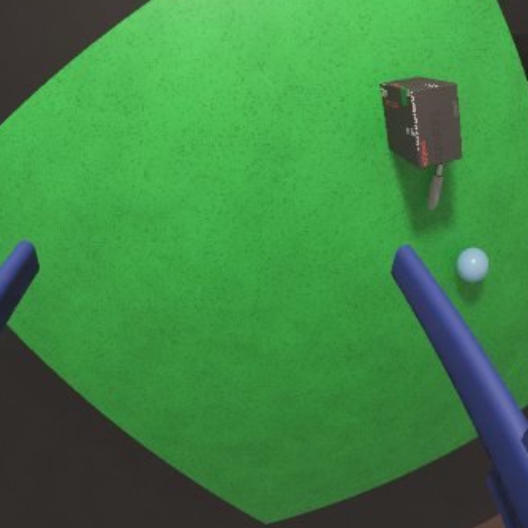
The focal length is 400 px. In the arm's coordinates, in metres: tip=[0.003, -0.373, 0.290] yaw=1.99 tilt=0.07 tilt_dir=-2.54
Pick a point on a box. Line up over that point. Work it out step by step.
Box: pixel (422, 120)
Spot straight below the gripper: (220, 113)
Offset right in the image ≈ 0.163 m
Offset up in the image ≈ 0.014 m
Image right, in the arm's axes = (cos(yaw), sin(yaw)) = (cos(1.99), sin(1.99)) = (-0.407, 0.913)
Image up, in the arm's axes = (-sin(yaw), cos(yaw)) = (-0.913, -0.407)
Move = offset right × image right + offset up × image up = 0.163 × (-0.407, 0.913) + 0.014 × (-0.913, -0.407) = (-0.079, 0.143) m
Goal = tip + move = (0.003, -0.373) + (-0.079, 0.143) = (-0.076, -0.230) m
Length of the move = √((-0.079)² + 0.143²) = 0.163 m
Lined up before the move (within 0.02 m)? 0.163 ≥ 0.02, so no
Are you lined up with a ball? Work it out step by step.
Ball: pixel (473, 264)
Spot straight below the gripper: (220, 113)
Offset right in the image ≈ 0.283 m
Offset up in the image ≈ -0.140 m
Image right, in the arm's axes = (cos(yaw), sin(yaw)) = (cos(1.99), sin(1.99)) = (-0.407, 0.913)
Image up, in the arm's axes = (-sin(yaw), cos(yaw)) = (-0.913, -0.407)
Move = offset right × image right + offset up × image up = 0.283 × (-0.407, 0.913) + (-0.140) × (-0.913, -0.407) = (0.013, 0.315) m
Goal = tip + move = (0.003, -0.373) + (0.013, 0.315) = (0.016, -0.058) m
Length of the move = √(0.013² + 0.315²) = 0.315 m
Lined up (within 0.02 m)? 0.315 ≥ 0.02, so no
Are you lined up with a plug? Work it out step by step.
Plug: pixel (435, 187)
Spot straight below the gripper: (220, 113)
Offset right in the image ≈ 0.223 m
Offset up in the image ≈ -0.061 m
Image right, in the arm's axes = (cos(yaw), sin(yaw)) = (cos(1.99), sin(1.99)) = (-0.407, 0.913)
Image up, in the arm's axes = (-sin(yaw), cos(yaw)) = (-0.913, -0.407)
Move = offset right × image right + offset up × image up = 0.223 × (-0.407, 0.913) + (-0.061) × (-0.913, -0.407) = (-0.035, 0.228) m
Goal = tip + move = (0.003, -0.373) + (-0.035, 0.228) = (-0.032, -0.145) m
Length of the move = √((-0.035)² + 0.228²) = 0.231 m
Lined up (within 0.02 m)? 0.231 ≥ 0.02, so no
